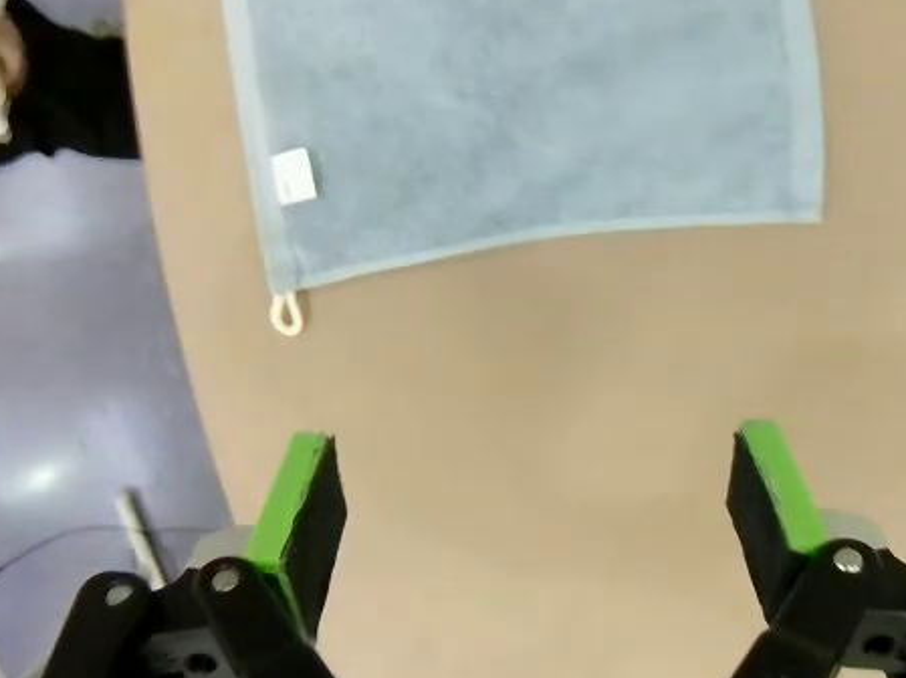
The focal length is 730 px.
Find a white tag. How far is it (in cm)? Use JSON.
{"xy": [293, 178], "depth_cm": 44.2}
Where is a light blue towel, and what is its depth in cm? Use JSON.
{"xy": [519, 17], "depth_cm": 39.4}
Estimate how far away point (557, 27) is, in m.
0.391
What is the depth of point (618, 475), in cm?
43.9
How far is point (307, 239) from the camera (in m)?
0.449
